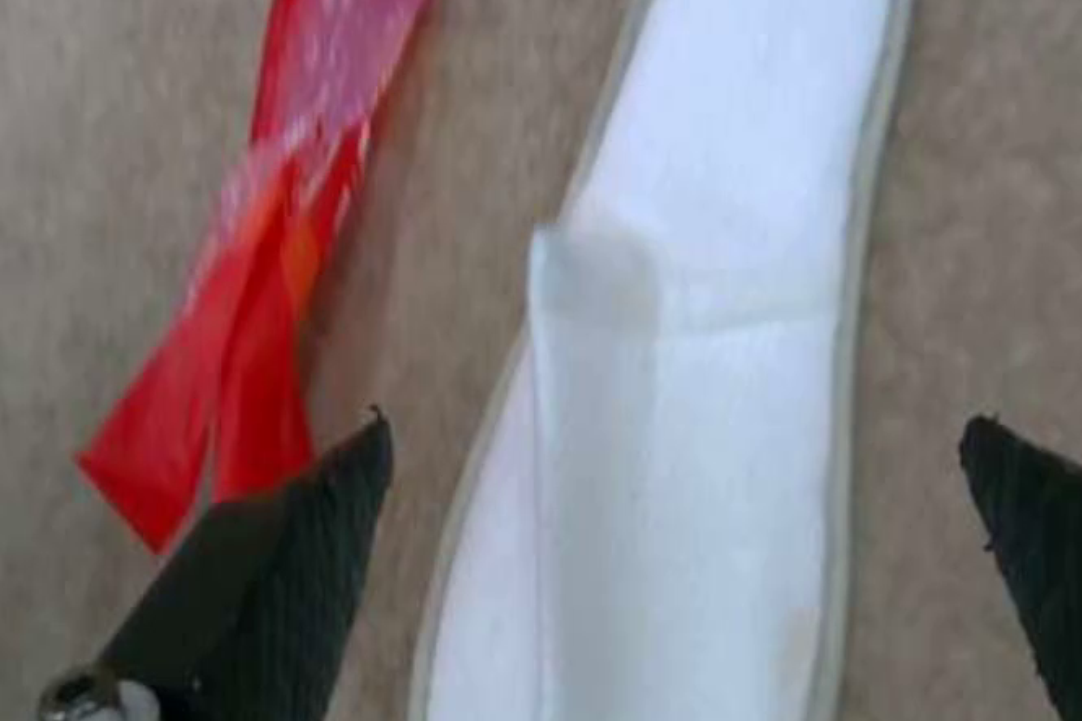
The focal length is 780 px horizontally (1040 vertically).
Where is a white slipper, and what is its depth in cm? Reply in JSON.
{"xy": [630, 648], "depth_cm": 19.2}
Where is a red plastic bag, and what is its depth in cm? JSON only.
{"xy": [218, 388], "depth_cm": 22.4}
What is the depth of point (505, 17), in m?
0.268
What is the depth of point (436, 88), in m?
0.268
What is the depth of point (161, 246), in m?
0.279
